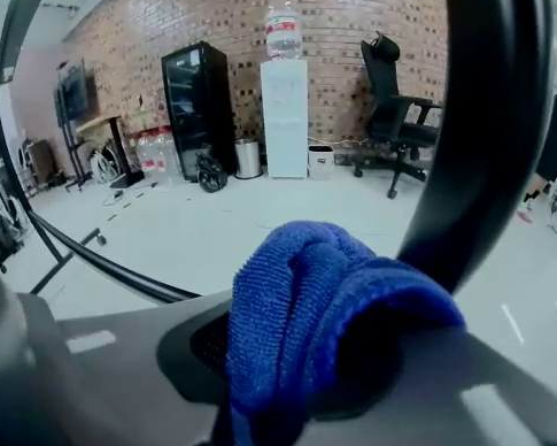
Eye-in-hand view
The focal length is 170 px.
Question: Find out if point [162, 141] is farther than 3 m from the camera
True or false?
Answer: False.

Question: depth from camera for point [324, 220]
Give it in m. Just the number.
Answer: 0.851

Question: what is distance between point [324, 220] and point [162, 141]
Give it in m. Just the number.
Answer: 1.310

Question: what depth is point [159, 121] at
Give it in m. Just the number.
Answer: 1.060

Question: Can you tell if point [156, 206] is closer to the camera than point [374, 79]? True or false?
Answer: False.

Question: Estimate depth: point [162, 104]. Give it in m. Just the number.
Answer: 0.978

